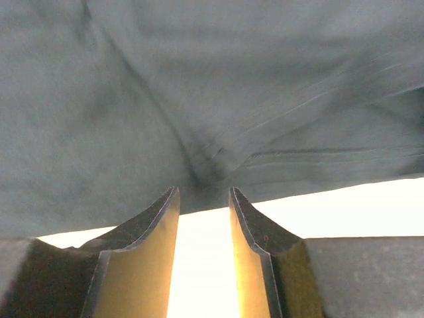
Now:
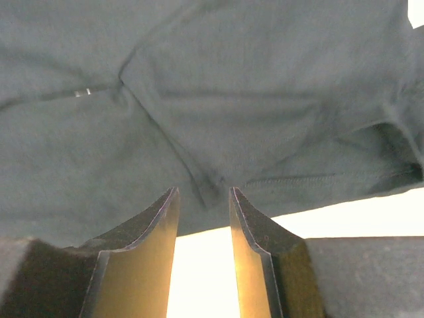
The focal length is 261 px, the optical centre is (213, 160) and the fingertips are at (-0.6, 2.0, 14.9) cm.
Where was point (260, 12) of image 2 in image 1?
out of view
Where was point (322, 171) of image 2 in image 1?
[345, 145]
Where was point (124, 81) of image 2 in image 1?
[90, 10]
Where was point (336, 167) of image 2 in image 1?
[364, 141]
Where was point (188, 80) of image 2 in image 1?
[179, 13]
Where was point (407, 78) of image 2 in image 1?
out of view
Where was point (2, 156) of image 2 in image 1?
out of view
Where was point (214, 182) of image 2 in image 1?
[211, 153]
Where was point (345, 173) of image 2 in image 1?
[374, 148]
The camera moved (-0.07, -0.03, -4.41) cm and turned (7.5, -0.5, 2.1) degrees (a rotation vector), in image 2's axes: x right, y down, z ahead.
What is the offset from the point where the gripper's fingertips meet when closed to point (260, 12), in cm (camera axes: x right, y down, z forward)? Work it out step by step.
In image 1: out of view, so can't triangulate
Estimated depth ≈ 19.5 cm
Right of the camera = (x - centre x) · depth / focal length = (260 - 213) · 19.5 / 261 = 3.5 cm
Down from the camera = (y - centre y) · depth / focal length = (12 - 160) · 19.5 / 261 = -11.1 cm
From the fingertips = (right, down, depth) - fingertips = (3.5, -11.1, 19.5) - (-0.6, 2.0, 14.9) = (4.1, -13.1, 4.6) cm
If I closed now, would that point be between the fingertips? no
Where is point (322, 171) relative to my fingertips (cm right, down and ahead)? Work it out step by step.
In image 1: (345, 145)
Lens distortion: small
Corrected for the turn = (345, 145) rotated by (-7.5, 0.5, -2.1) degrees = (348, 174)
Disparity in x = 348 - 322 = 26 px
Pixels from centre = 348 - 213 = 135 px
Depth = (focal length · move right - pixels from centre · move ahead) / disparity = (261 · (-0.07) - 135 · (-4.41)) / 26 = (-18.27 - (-595.35)) / 26 = 577.08 / 26 = 22.2 cm
Right of the camera = (x - centre x) · depth / focal length = (322 - 213) · 22.2 / 261 = 9.3 cm
Down from the camera = (y - centre y) · depth / focal length = (171 - 160) · 22.2 / 261 = 0.9 cm
From the fingertips = (right, down, depth) - fingertips = (9.3, 0.9, 22.2) - (-0.6, 2.0, 14.9) = (9.9, -1.1, 7.3) cm
If I closed now, would that point be between the fingertips? no
